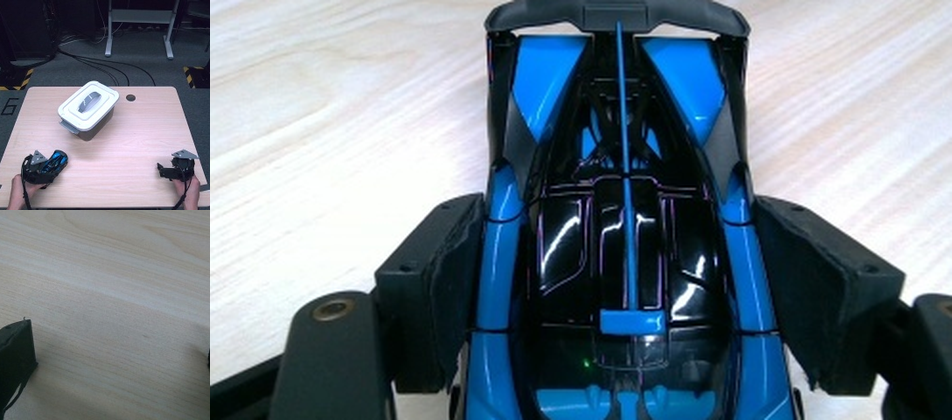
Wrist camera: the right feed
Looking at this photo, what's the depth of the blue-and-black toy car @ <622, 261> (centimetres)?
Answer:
Somewhere near 8 centimetres.
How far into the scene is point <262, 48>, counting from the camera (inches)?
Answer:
Close to 5 inches.
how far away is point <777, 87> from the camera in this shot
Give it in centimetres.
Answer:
It's roughly 14 centimetres from the lens.
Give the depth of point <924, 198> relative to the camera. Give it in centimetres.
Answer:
Around 12 centimetres.
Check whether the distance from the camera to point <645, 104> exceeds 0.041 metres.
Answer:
Yep.
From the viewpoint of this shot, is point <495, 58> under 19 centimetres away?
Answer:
Yep.
